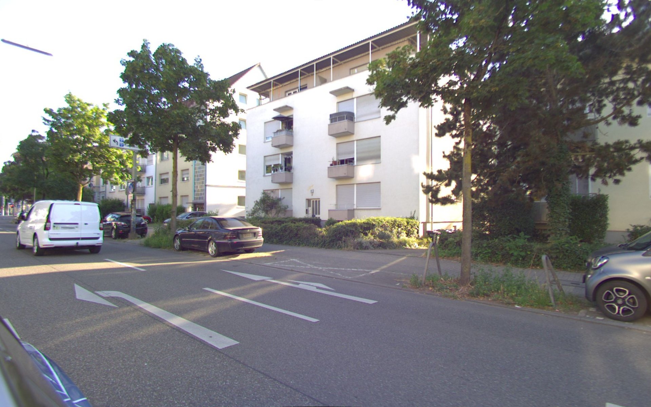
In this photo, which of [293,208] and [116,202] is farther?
[116,202]

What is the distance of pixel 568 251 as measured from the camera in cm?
878

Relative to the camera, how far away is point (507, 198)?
38.0 ft

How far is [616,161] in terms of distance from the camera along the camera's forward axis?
9.46 meters

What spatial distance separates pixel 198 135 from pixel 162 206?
2718 centimetres

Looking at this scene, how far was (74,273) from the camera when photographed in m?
7.76

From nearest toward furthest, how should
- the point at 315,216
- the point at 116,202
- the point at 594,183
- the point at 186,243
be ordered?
the point at 186,243 < the point at 594,183 < the point at 315,216 < the point at 116,202

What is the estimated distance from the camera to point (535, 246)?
9253mm

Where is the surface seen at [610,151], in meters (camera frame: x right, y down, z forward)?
(8.29, -1.42, 9.68)

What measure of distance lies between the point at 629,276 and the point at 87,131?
98.9 feet

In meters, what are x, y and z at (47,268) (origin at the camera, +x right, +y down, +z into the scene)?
(-6.85, 1.61, 8.51)

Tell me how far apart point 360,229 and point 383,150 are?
761 centimetres

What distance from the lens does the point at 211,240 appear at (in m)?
11.8

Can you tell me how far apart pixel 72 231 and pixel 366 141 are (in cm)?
1624

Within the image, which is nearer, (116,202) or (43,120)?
(43,120)

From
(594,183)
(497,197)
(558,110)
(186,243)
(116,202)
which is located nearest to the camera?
(558,110)

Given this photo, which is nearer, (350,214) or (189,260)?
(189,260)

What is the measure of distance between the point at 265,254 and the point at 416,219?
33.2 ft

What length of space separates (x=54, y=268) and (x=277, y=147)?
767 inches

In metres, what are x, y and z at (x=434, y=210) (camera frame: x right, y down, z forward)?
(6.99, 0.47, 20.71)

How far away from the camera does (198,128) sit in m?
14.2

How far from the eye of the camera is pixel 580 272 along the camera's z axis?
27.5 feet

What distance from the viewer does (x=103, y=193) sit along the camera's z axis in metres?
54.9
